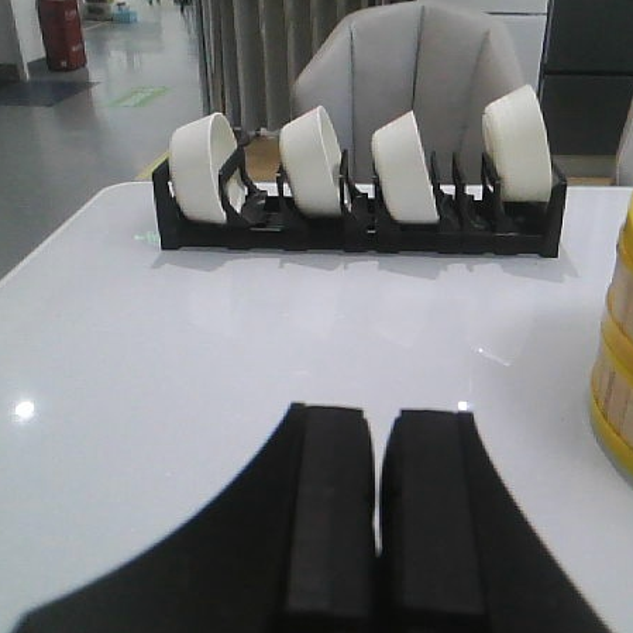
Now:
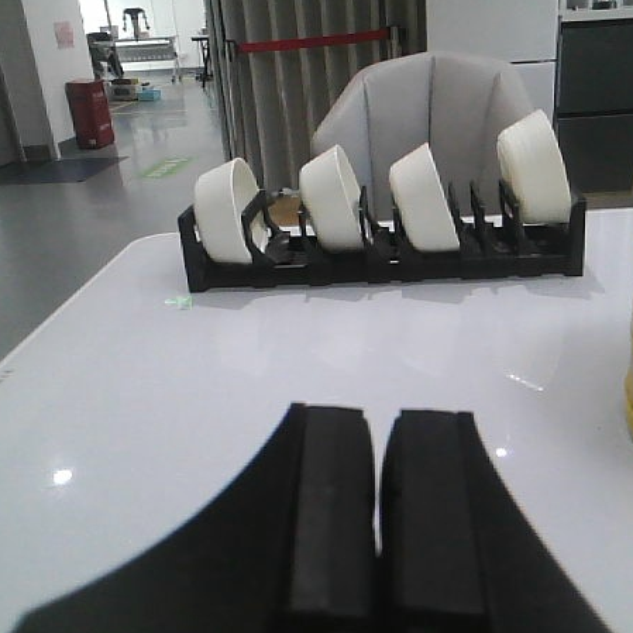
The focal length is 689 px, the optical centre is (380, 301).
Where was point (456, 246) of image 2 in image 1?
[434, 219]
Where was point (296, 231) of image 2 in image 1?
[273, 191]
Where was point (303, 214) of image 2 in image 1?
[282, 177]
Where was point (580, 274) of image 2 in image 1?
[555, 255]
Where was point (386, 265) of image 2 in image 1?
[364, 235]
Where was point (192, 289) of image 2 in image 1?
[164, 246]
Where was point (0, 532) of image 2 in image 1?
out of view
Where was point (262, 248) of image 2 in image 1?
[238, 208]
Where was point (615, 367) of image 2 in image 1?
[582, 355]
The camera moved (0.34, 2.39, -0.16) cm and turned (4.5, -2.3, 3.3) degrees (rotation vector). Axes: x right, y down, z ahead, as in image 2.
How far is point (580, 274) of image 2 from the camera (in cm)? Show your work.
Match in image 1: (555, 255)
Lens distortion: small
With the camera's turn undone = (555, 255) rotated by (-4.5, 2.3, -3.3) degrees = (583, 298)
Parallax in y = 298 - 274 = 24 px
Pixels from centre = 298 - 301 = -3 px
Depth = (focal length · move down - pixels from centre · move ahead) / parallax = (689 · 2.39 - (-3) · (-0.16)) / 24 = (1646.71 - 0.48) / 24 = 1646.23 / 24 = 68.6 cm
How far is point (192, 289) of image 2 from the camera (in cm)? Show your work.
Match in image 1: (164, 246)
Lens distortion: small
With the camera's turn undone = (164, 246) rotated by (-4.5, 2.3, -3.3) degrees = (193, 312)
Parallax in y = 312 - 289 = 23 px
Pixels from centre = 312 - 301 = 11 px
Depth = (focal length · move down - pixels from centre · move ahead) / parallax = (689 · 2.39 - 11 · (-0.16)) / 23 = (1646.71 - (-1.76)) / 23 = 1648.47 / 23 = 71.7 cm
